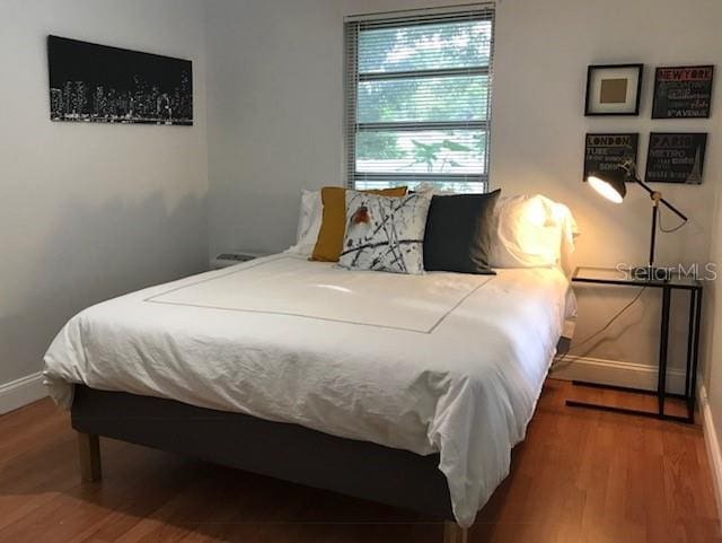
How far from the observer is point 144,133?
379 centimetres

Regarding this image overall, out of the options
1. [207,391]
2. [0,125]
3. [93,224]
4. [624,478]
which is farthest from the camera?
[93,224]

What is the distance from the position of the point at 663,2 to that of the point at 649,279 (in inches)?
51.3

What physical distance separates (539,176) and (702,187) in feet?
2.50

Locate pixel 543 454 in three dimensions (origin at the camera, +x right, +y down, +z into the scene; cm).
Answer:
(74, 74, 271)

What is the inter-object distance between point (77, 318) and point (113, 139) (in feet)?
5.17

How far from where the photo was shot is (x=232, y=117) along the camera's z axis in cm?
420

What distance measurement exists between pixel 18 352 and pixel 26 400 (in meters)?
0.23

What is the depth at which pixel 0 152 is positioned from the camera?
299 centimetres

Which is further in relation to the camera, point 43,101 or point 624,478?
point 43,101

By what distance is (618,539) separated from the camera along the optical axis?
2111 mm

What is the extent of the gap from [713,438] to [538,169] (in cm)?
154

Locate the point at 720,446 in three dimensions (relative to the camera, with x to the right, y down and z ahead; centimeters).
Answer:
(132, 64, 245)

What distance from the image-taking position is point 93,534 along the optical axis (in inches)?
83.7

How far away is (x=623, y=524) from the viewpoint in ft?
7.21

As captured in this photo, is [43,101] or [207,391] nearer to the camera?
[207,391]

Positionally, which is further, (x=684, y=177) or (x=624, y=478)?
(x=684, y=177)

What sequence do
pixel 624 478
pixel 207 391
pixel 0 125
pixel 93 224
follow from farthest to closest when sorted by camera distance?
pixel 93 224, pixel 0 125, pixel 624 478, pixel 207 391

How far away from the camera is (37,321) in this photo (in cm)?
326

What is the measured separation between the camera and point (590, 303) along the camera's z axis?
3486 mm

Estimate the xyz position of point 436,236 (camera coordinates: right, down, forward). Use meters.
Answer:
(0.35, -0.16, 3.08)

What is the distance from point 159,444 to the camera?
2307mm

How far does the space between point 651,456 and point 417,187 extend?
1.69 meters
